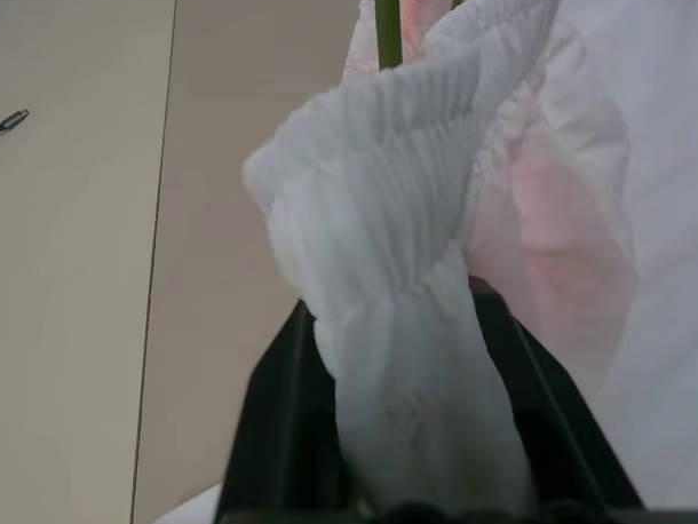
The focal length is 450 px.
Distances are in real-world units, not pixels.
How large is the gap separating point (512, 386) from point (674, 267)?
5.50 inches

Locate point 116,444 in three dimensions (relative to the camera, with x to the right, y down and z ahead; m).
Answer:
(-0.123, 0.097, 0.235)

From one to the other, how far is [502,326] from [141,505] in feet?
0.73

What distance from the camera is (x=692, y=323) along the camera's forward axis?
0.15m

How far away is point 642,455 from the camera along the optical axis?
14.7cm

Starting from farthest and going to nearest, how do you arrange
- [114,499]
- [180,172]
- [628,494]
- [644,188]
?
[180,172] → [114,499] → [644,188] → [628,494]

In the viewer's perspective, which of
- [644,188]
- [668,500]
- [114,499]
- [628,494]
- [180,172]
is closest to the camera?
[628,494]

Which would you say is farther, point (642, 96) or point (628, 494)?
point (642, 96)

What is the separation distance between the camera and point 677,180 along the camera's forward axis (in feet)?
0.57

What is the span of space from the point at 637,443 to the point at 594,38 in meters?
0.18

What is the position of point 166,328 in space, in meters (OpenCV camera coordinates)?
(-0.103, 0.038, 0.253)

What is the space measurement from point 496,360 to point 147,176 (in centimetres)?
30.6

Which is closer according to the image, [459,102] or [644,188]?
[459,102]

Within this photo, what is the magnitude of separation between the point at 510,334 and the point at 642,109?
0.587ft

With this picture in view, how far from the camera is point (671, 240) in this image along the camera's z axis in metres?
0.17

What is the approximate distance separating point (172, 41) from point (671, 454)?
42.3cm

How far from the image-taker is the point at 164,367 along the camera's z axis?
0.24 metres

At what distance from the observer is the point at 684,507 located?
0.14 meters

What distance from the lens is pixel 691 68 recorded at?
0.631ft

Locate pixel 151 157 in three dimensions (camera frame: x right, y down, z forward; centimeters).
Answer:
(-14.1, -7.5, 32.0)

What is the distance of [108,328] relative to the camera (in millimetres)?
269

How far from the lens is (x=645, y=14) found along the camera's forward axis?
20.9 cm
